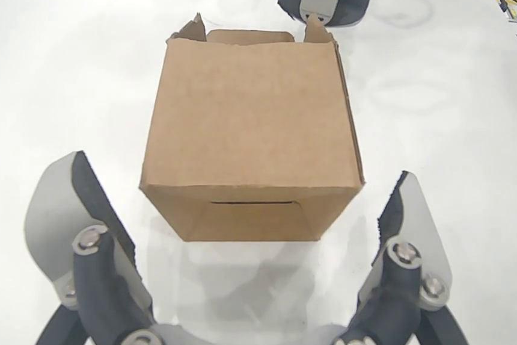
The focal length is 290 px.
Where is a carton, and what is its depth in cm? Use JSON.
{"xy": [251, 139], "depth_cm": 10.9}
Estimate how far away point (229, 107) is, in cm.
11.7
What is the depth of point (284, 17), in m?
0.28
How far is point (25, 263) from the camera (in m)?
0.16
